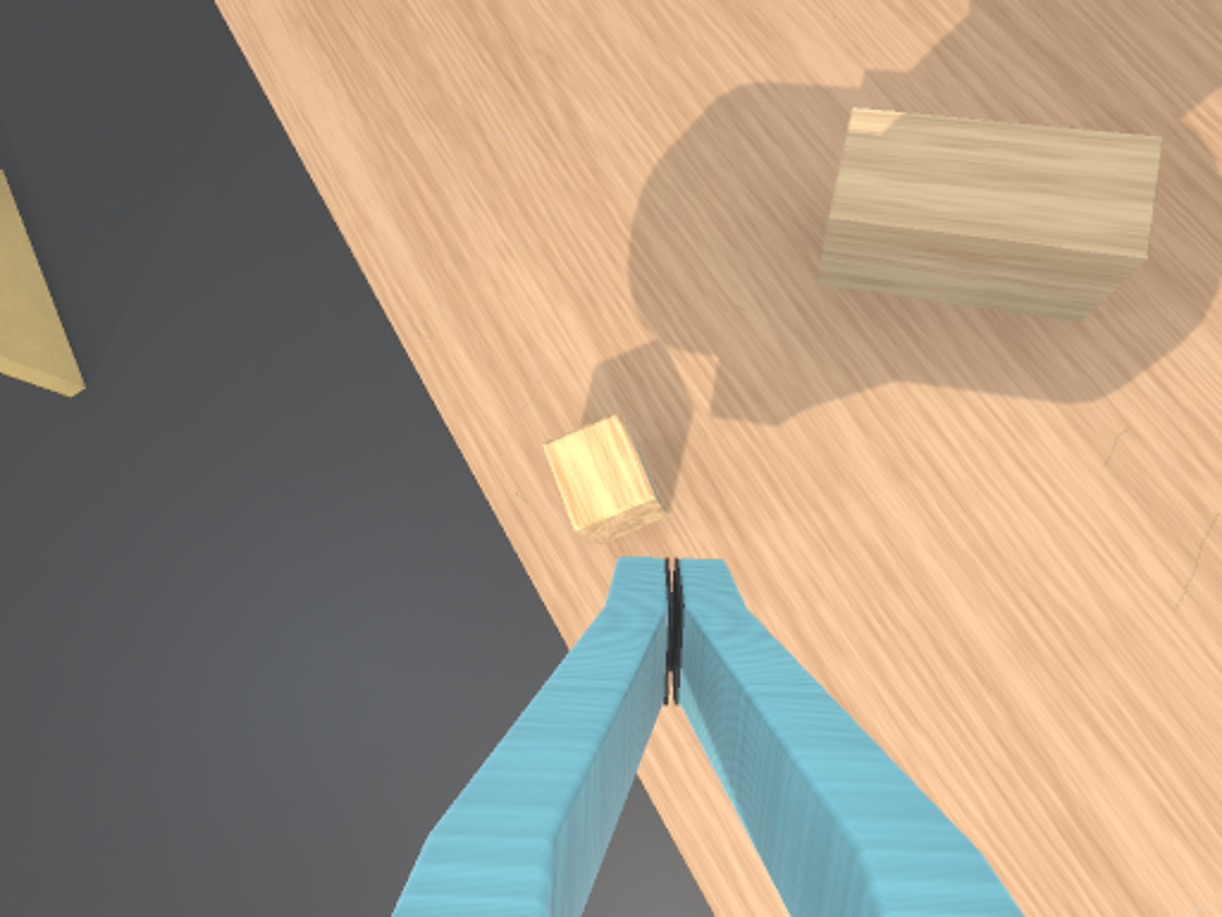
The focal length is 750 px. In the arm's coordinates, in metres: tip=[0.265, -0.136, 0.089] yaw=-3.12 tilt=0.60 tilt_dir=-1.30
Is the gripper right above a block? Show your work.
Block: pixel (605, 478)
Where the gripper would land if lowered vertically: (694, 613)
Gap right in the image ≈ -0.021 m
Gap up in the image ≈ 0.034 m
Image right, in the arm's axes = (cos(yaw), sin(yaw)) = (cos(-3.12), sin(-3.12)) = (-1.000, -0.022)
Image up, in the arm's axes = (-sin(yaw), cos(yaw)) = (0.022, -1.000)
Move = gap right × image right + gap up × image up = -0.021 × (-1.000, -0.022) + 0.034 × (0.022, -1.000) = (0.022, -0.034) m
Goal = tip + move = (0.265, -0.136) + (0.022, -0.034) = (0.287, -0.170) m
Distance to move = √(0.022² + (-0.034)²) = 0.040 m
Lined up (within 0.02 m)? 0.040 ≥ 0.02, so no
